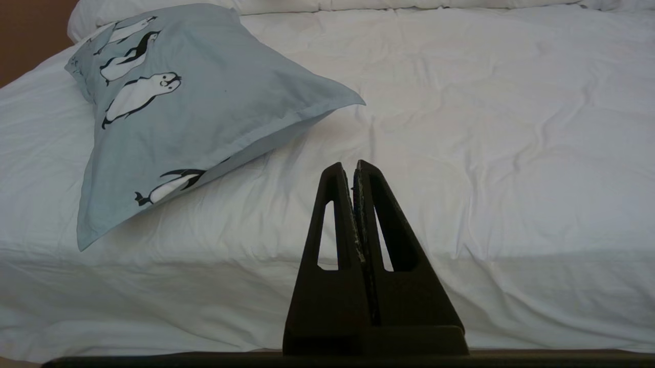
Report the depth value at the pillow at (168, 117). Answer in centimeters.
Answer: 40.3 cm
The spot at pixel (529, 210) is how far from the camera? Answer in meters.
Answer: 0.450 m
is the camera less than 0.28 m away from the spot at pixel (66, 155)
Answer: no
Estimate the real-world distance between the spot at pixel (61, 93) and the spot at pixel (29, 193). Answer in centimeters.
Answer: 31.6 cm
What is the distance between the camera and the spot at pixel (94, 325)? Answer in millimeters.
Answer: 530 mm
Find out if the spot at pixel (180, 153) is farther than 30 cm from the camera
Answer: yes
